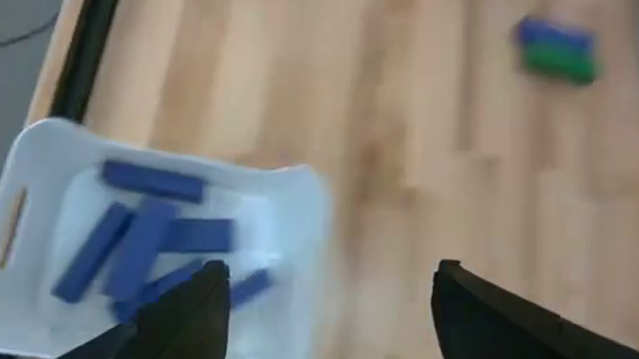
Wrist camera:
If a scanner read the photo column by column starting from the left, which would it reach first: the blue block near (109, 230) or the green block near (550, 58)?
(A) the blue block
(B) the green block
A
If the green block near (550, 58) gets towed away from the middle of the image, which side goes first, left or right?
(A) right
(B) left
A
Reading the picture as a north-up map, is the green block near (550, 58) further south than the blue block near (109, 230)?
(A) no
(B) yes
A
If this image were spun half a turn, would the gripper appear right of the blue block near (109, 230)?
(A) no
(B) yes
A
